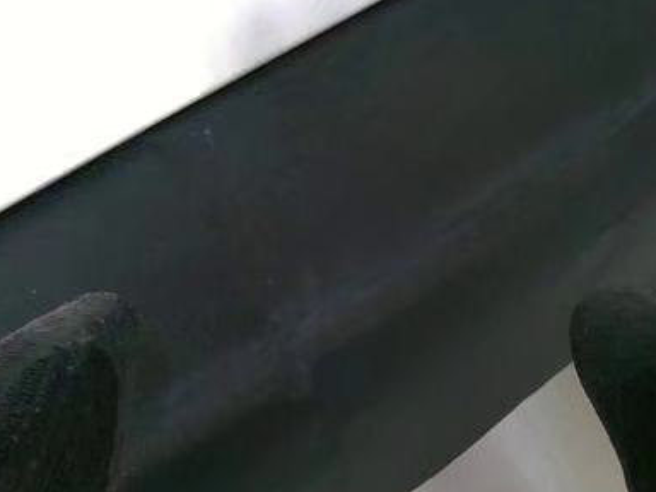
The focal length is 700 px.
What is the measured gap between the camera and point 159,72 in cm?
16.8

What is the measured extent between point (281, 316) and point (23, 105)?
0.074m

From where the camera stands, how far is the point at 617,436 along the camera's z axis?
0.089 m

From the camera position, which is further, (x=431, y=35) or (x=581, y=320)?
(x=431, y=35)

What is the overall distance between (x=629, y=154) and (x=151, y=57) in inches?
4.75

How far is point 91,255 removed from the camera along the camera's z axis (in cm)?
16.0

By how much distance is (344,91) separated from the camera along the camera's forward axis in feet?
0.572

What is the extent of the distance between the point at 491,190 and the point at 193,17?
0.269 ft

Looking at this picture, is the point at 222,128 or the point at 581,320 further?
the point at 222,128

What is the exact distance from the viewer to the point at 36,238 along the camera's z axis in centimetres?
16.2

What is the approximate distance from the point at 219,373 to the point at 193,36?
0.264 ft

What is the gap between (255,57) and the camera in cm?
18.0

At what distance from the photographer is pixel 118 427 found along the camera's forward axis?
0.291 ft

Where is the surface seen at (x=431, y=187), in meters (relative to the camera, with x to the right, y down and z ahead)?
(0.025, -0.014, 0.166)

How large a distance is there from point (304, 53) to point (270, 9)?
1.4cm

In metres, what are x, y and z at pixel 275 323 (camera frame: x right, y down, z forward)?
(-0.012, 0.017, 0.155)

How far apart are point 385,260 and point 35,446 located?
10.5 cm

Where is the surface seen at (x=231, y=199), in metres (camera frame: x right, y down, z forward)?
(-0.023, -0.011, 0.165)

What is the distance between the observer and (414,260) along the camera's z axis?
0.536ft

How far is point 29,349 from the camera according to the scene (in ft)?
0.251
